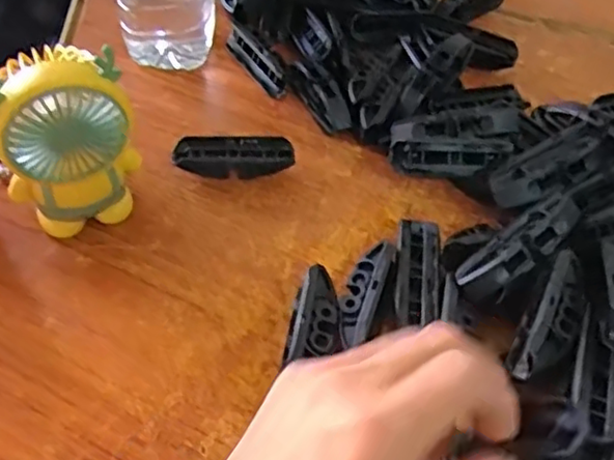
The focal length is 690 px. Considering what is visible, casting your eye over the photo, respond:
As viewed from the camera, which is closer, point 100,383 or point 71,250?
point 100,383

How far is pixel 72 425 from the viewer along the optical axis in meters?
0.316

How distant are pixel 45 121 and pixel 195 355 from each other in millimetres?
136

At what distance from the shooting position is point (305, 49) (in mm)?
482

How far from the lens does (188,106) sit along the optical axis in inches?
18.57

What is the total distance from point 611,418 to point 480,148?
0.169m

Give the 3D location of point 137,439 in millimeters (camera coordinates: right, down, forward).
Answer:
(-78, 97, 312)

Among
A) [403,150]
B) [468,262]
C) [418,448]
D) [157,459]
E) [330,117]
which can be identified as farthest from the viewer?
[330,117]

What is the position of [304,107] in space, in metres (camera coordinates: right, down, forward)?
(-0.002, -0.083, 0.463)

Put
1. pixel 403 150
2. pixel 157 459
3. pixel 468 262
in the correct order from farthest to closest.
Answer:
pixel 403 150 > pixel 468 262 > pixel 157 459

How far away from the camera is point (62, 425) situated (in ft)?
1.040

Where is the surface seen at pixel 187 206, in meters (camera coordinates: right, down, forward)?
(-0.072, -0.014, 0.407)

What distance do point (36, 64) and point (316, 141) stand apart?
0.186 meters

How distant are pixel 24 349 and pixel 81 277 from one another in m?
0.050

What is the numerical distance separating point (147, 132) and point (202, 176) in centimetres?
5.5

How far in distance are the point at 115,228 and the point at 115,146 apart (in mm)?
59

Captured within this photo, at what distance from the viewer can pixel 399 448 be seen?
19.9cm

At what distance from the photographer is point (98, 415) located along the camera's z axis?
320mm

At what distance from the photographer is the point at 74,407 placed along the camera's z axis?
0.321m

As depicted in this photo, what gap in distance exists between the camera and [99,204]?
1.217 feet

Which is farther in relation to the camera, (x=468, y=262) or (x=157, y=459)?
(x=468, y=262)

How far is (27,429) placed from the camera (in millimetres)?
317

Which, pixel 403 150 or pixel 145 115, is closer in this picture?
pixel 403 150
